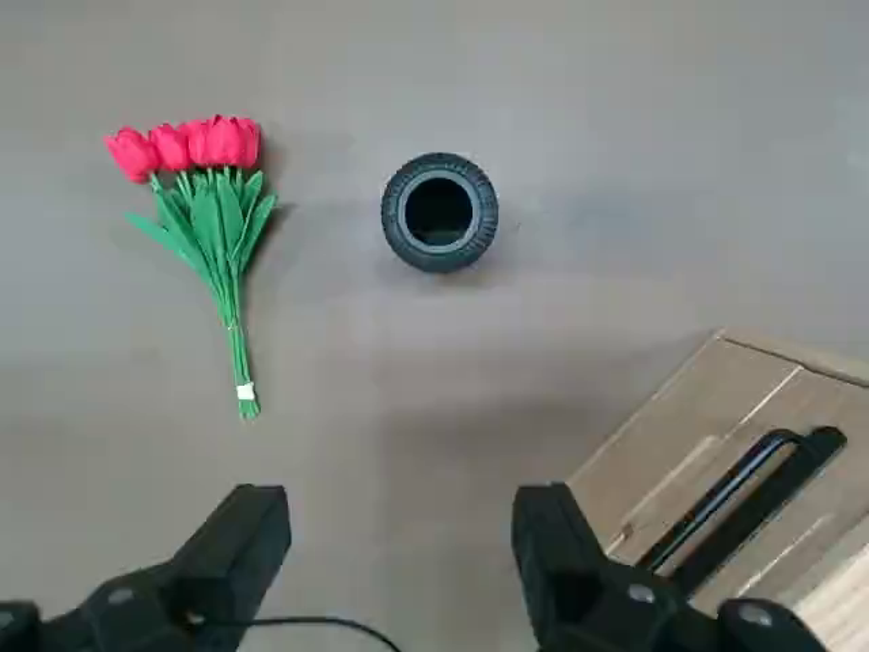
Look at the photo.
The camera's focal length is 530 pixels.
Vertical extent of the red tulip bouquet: 10.1 centimeters
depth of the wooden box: 31.7 centimeters
